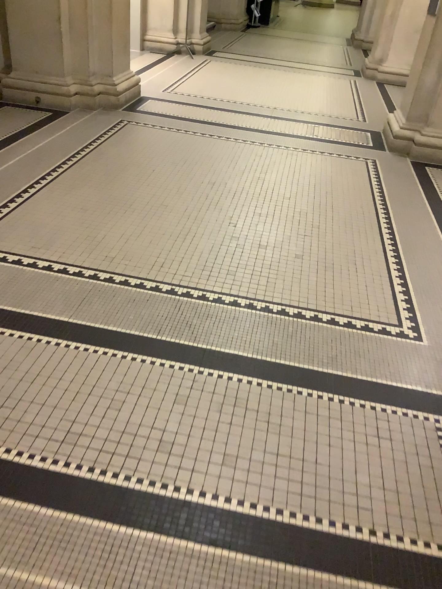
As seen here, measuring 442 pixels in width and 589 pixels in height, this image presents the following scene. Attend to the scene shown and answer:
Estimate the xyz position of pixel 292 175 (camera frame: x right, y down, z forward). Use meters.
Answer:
(0.59, -0.92, 3.97)

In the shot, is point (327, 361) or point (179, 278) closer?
point (327, 361)

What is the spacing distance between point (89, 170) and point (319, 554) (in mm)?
3010

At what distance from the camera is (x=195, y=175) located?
3.74m

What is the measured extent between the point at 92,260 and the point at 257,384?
117cm

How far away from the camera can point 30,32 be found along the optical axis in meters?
4.55

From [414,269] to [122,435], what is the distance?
78.4 inches

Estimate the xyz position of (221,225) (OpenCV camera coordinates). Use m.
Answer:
(0.01, -0.39, 3.07)

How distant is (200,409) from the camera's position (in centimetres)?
181

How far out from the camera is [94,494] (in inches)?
58.2

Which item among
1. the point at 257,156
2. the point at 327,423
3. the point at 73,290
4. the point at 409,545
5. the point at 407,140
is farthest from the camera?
the point at 407,140

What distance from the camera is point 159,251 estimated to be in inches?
107

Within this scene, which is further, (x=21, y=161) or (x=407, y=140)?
(x=407, y=140)

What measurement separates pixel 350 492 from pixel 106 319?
48.3 inches

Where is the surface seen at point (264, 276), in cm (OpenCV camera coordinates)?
(24, -6, 261)

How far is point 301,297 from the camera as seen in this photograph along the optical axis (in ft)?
8.13

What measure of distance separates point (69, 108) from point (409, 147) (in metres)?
3.38

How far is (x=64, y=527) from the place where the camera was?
1.38 meters

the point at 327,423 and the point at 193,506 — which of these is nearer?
the point at 193,506

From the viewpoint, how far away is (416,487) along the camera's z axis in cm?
161

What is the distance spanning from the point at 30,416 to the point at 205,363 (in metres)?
0.69

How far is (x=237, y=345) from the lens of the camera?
6.98 feet

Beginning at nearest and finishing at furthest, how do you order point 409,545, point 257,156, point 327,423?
point 409,545, point 327,423, point 257,156
